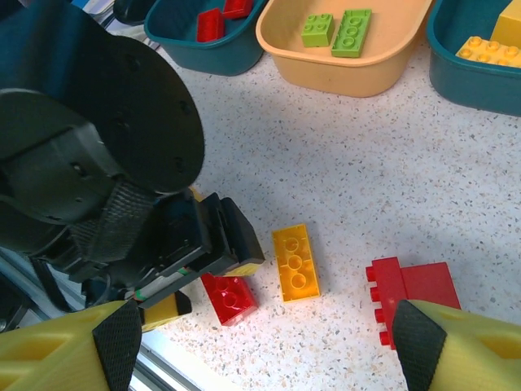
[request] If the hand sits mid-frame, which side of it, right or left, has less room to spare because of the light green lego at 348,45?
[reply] right
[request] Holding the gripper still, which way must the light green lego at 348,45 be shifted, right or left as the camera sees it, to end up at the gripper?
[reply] left
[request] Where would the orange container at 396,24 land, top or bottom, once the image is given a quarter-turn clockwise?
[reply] bottom
